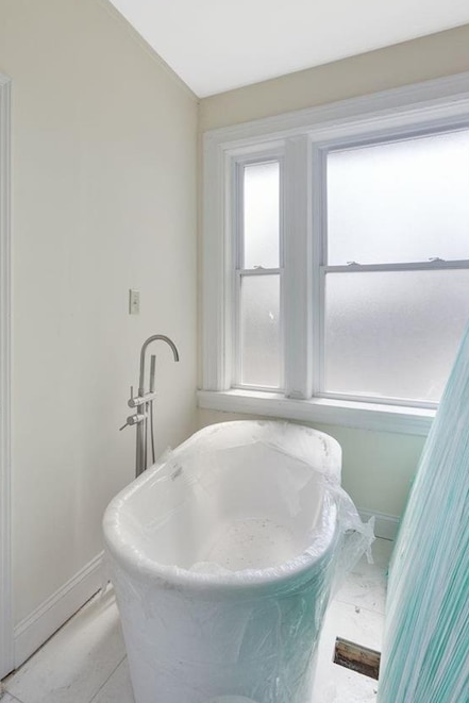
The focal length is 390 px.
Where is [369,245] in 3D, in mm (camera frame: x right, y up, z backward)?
(752, 616, -2184)

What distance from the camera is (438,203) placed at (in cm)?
204

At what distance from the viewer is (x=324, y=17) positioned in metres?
1.71

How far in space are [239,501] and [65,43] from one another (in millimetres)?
2142

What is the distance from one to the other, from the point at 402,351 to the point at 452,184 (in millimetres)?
906

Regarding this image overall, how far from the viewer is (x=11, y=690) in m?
1.31

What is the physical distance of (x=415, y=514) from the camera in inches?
61.1

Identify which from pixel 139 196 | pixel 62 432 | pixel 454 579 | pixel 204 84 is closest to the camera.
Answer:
pixel 454 579

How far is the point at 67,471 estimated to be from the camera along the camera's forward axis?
1555mm

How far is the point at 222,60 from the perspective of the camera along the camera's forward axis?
198cm

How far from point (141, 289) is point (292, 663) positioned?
1.51m

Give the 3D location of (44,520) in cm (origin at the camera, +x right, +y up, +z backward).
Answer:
(-71, -61, -146)

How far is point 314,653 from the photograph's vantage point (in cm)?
123

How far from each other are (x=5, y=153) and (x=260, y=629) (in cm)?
154

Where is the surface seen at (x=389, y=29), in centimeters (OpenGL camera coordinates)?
(76, 160, -180)

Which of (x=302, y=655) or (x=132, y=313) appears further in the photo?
(x=132, y=313)

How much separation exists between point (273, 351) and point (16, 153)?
5.61 feet

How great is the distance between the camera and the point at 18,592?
1379 millimetres

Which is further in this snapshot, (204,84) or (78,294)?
(204,84)

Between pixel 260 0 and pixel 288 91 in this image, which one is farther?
pixel 288 91

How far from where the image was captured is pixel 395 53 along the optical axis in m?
1.91

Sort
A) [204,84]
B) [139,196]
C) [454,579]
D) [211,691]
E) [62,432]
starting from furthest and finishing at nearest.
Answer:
[204,84], [139,196], [62,432], [211,691], [454,579]

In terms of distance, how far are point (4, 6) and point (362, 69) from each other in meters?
1.73
